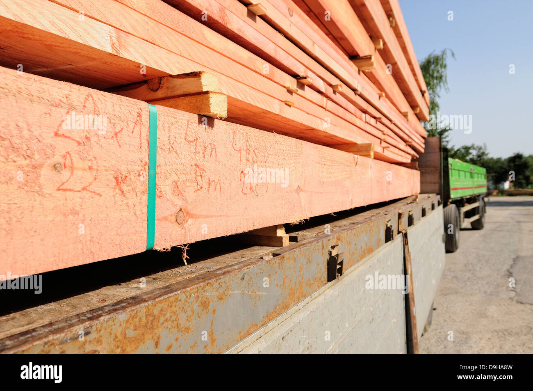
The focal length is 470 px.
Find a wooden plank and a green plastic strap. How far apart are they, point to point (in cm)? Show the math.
Wooden plank: pixel (169, 85), depth ≈ 78.4 cm
Green plastic strap: pixel (151, 176), depth ≈ 68.3 cm
Gap in the image plane ≈ 15.4 cm
Depth gap = 78.4 - 68.3 = 10.1 cm
Distance = sqrt(gap in the image plane^2 + depth gap^2) = sqrt(15.4^2 + 10.1^2) = 18.4 cm
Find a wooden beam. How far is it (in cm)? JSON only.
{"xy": [181, 93], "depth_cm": 78.1}
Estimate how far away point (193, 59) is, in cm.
82.2
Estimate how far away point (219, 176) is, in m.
0.80
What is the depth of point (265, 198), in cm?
93.3
